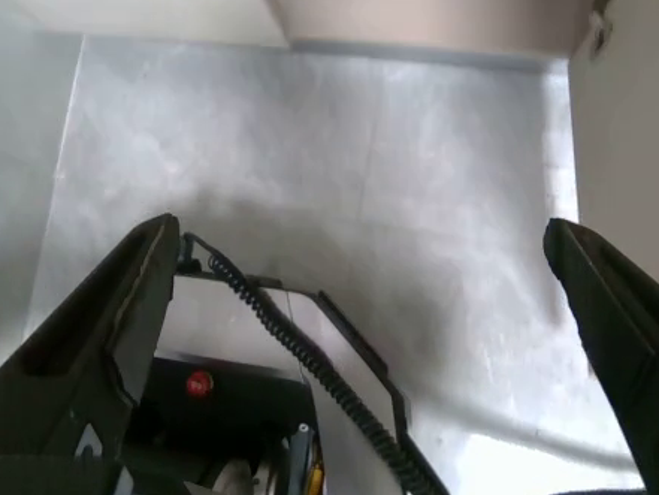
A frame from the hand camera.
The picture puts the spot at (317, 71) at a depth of 33.4 inches.
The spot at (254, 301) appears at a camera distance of 22.0 inches.
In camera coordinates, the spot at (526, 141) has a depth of 30.9 inches.
